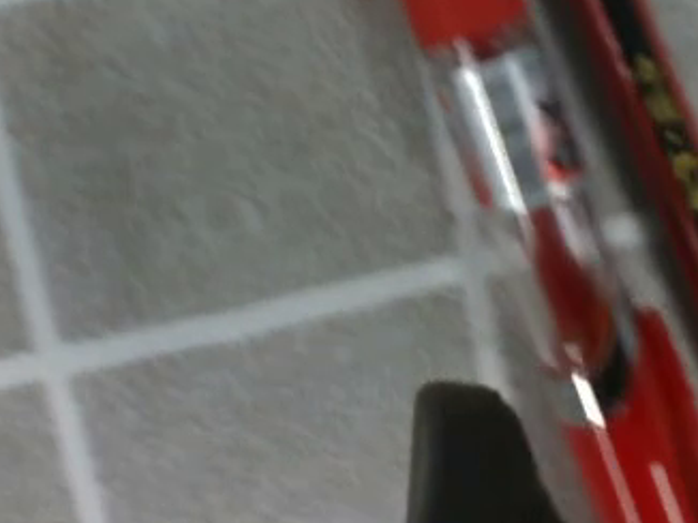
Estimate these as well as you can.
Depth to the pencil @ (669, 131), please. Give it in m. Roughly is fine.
around 0.14 m
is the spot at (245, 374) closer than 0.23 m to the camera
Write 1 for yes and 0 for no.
1
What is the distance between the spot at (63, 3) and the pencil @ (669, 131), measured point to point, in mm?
around 64 mm
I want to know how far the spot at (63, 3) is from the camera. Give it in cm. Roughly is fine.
around 13 cm
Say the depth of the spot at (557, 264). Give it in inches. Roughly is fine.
around 5 in
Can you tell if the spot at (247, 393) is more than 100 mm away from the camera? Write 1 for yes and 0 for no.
1
